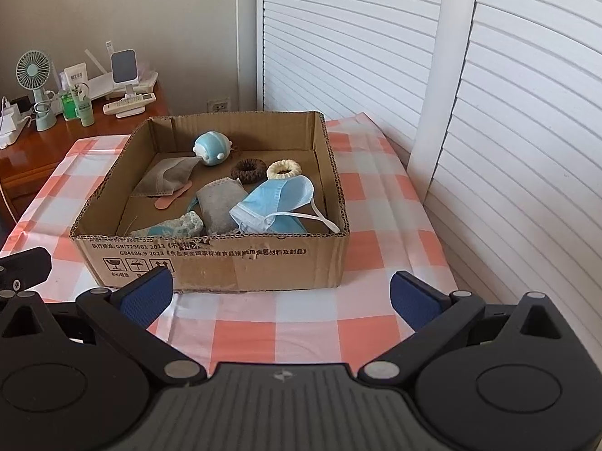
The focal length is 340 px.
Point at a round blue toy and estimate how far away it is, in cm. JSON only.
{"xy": [212, 145], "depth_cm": 43.8}
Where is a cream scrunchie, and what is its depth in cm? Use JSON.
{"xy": [288, 166], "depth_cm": 44.7}
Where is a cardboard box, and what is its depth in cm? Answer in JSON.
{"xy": [232, 262], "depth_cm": 28.6}
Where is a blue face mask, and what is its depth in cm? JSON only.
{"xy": [265, 210], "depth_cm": 30.1}
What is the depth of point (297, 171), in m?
0.429
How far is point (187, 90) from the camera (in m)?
1.072
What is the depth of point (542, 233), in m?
0.294
